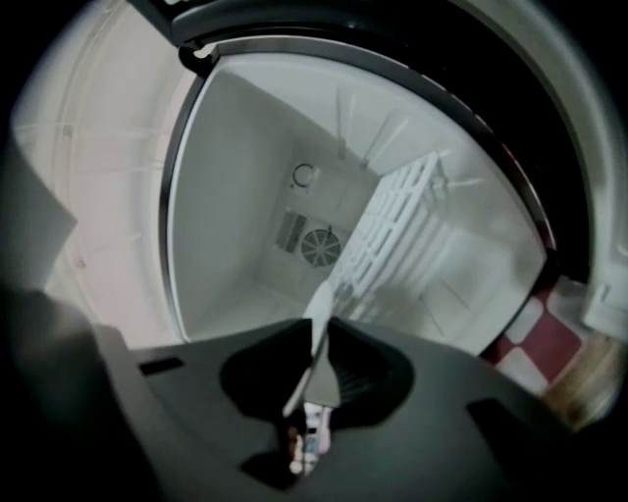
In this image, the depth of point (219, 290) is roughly 0.240 meters.
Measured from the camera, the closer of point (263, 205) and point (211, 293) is point (211, 293).
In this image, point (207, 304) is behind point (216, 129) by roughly 0.115 meters.
